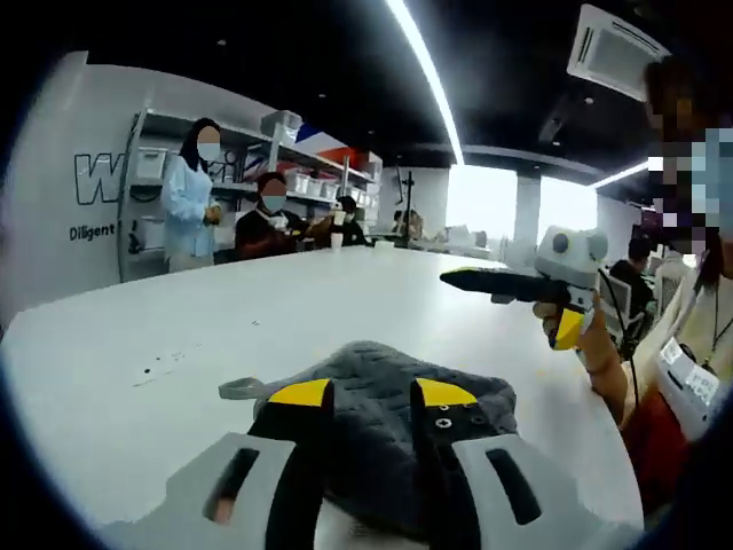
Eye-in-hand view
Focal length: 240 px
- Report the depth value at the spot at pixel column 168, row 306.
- Somewhere near 16.0 in.
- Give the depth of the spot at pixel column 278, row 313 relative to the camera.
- It's 18.4 in away.
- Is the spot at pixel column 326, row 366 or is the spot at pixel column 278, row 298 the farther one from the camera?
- The spot at pixel column 278, row 298.
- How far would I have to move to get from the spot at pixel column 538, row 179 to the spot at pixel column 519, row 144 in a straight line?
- Around 55.8 in, point to point.
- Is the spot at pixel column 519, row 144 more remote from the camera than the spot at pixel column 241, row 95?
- Yes
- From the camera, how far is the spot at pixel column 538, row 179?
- I'd estimate 179.4 in.
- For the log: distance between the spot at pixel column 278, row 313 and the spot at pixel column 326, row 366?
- Around 11.9 in, point to point.
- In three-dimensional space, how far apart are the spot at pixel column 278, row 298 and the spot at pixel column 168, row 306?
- Best guess: 11.0 in.
